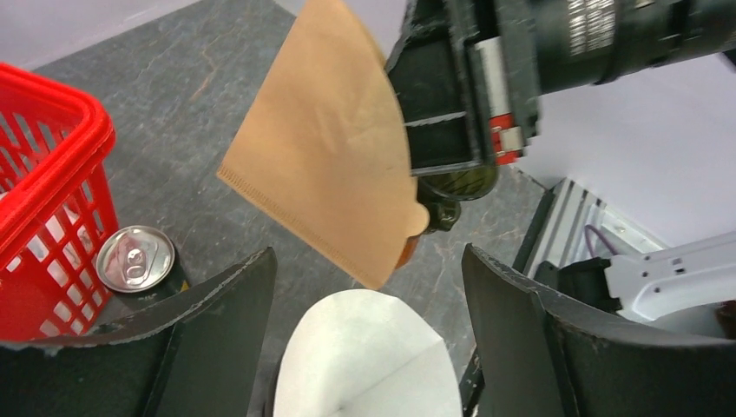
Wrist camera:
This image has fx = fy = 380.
To be level with the red basket at [57, 193], the gripper must still advance 65 mm.
Depth-wise, along the approach, the brown paper filter at [315, 164] lies in front of the fingers by 57 mm.
With the gripper as reference, the red basket at [57, 193] sits to the left.
With respect to the fingers, the brown paper filter at [315, 164] is located on the left.
